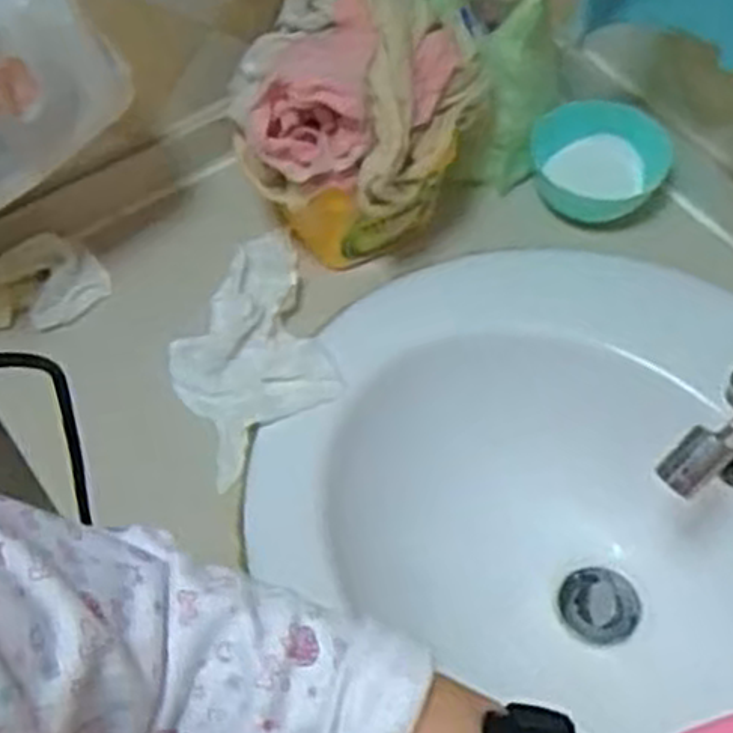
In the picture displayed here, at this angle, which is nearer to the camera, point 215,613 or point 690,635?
point 215,613

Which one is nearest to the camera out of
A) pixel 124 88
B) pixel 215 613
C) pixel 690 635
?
pixel 215 613

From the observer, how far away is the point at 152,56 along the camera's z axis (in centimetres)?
80.3

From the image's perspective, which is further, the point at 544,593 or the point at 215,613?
the point at 544,593

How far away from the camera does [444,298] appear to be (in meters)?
0.828

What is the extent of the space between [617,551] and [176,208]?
0.433 metres

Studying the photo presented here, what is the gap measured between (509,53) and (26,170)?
343 millimetres

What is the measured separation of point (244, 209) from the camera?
91.3 centimetres

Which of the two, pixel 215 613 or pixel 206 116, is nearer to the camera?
pixel 215 613

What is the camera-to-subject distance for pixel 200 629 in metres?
0.398

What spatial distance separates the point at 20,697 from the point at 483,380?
53.3 cm

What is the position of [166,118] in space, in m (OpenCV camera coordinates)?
(-0.155, -0.192, 0.847)

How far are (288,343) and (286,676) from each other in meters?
0.426

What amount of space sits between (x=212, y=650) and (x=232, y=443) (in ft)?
1.170

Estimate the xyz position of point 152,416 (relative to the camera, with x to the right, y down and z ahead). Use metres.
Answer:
(-0.148, 0.034, 0.761)

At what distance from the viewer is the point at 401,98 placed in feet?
2.347

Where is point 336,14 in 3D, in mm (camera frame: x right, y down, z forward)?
(-21, -235, 742)

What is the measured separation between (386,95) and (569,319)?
0.220 metres

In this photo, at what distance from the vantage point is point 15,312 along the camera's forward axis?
2.647 feet

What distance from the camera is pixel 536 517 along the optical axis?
2.786 ft

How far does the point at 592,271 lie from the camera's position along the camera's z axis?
33.09 inches

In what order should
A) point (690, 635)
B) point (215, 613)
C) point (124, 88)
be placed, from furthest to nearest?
point (690, 635), point (124, 88), point (215, 613)

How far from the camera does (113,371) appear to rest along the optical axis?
777mm
